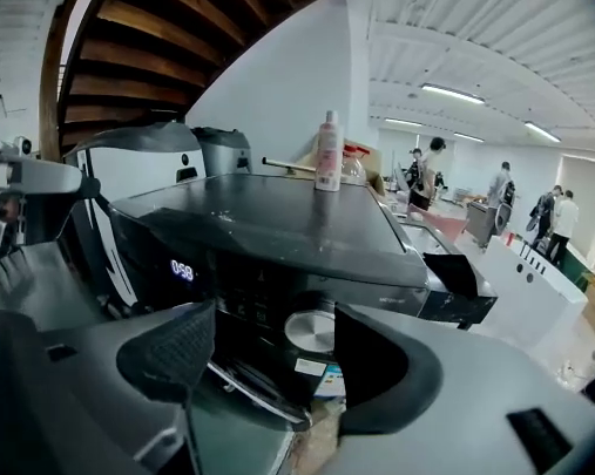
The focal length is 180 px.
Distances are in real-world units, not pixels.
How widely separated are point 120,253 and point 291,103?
1597 millimetres

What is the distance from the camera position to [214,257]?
0.188 meters

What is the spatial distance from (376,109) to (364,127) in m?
3.706

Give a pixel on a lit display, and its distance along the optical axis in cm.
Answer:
(182, 269), 21.3 cm

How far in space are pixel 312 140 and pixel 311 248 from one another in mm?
1496

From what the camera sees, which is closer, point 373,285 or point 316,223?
point 373,285

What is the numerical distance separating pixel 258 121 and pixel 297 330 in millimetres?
1696

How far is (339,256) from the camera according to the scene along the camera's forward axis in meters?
0.192

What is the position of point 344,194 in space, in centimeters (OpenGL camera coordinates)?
(12.9, 11.5, -47.0)

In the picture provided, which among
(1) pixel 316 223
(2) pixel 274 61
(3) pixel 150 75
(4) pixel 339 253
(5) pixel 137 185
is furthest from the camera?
(2) pixel 274 61

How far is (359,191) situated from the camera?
0.516m

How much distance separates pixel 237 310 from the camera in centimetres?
20.6

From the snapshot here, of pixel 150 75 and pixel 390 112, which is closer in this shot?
pixel 150 75

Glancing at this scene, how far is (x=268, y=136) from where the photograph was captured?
4.729 ft

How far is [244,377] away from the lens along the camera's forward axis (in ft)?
0.795

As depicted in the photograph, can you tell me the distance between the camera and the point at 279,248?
0.197 metres

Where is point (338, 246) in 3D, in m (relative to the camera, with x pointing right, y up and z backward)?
(0.049, -0.011, -0.212)

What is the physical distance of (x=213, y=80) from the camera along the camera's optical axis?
1.190m
